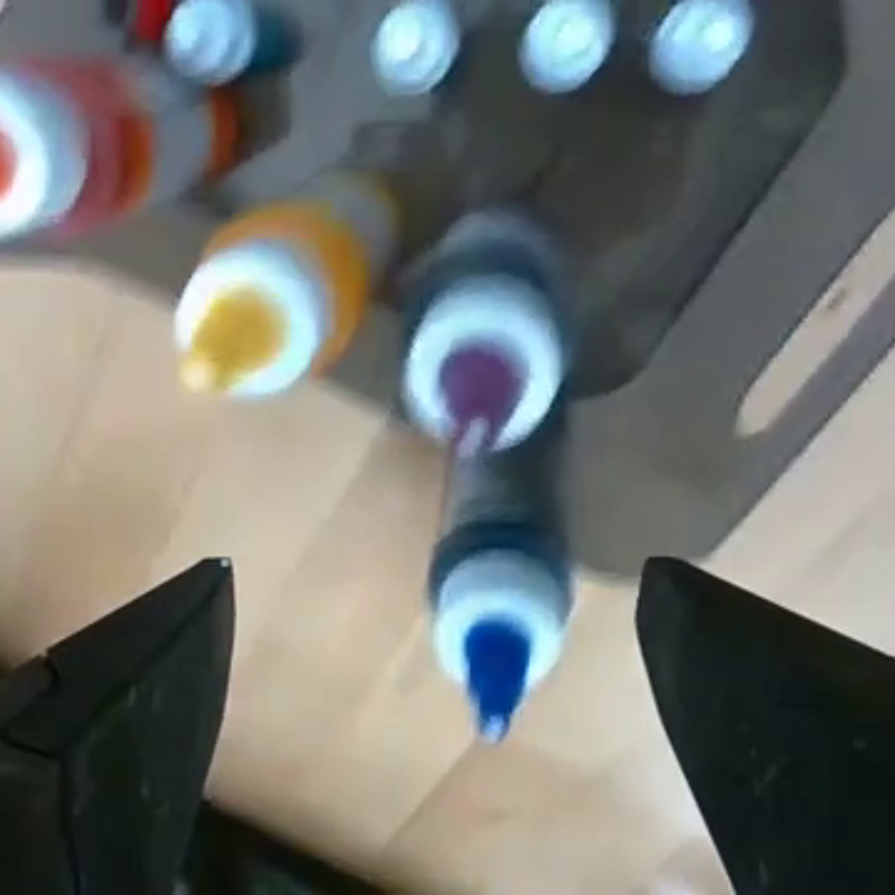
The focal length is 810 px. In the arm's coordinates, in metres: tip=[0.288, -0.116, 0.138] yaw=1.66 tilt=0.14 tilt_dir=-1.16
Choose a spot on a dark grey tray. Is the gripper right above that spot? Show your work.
Dark grey tray: pixel (829, 299)
Going straight down, the gripper lands at: (435, 333)
Gap right in the image ≈ 0.110 m
Gap up in the image ≈ 0.013 m
Image right, in the arm's axes = (cos(yaw), sin(yaw)) = (cos(1.66), sin(1.66)) = (-0.089, 0.996)
Image up, in the arm's axes = (-sin(yaw), cos(yaw)) = (-0.996, -0.089)
Move = gap right × image right + gap up × image up = 0.110 × (-0.089, 0.996) + 0.013 × (-0.996, -0.089) = (-0.023, 0.108) m
Target = tip + move = (0.288, -0.116) + (-0.023, 0.108) = (0.265, -0.008) m
Length of the move = √((-0.023)² + 0.108²) = 0.110 m
Lined up (within 0.02 m)? 0.110 ≥ 0.02, so no
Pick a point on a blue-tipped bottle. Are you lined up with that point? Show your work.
Blue-tipped bottle: pixel (493, 597)
Going straight down, the gripper lands at: (435, 333)
Gap right in the image ≈ 0.016 m
Gap up in the image ≈ -0.035 m
Image right, in the arm's axes = (cos(yaw), sin(yaw)) = (cos(1.66), sin(1.66)) = (-0.089, 0.996)
Image up, in the arm's axes = (-sin(yaw), cos(yaw)) = (-0.996, -0.089)
Move = gap right × image right + gap up × image up = 0.016 × (-0.089, 0.996) + (-0.035) × (-0.996, -0.089) = (0.033, 0.019) m
Target = tip + move = (0.288, -0.116) + (0.033, 0.019) = (0.321, -0.097) m
Length of the move = √(0.033² + 0.019²) = 0.038 m
Lined up (within 0.02 m)? 0.038 ≥ 0.02, so no
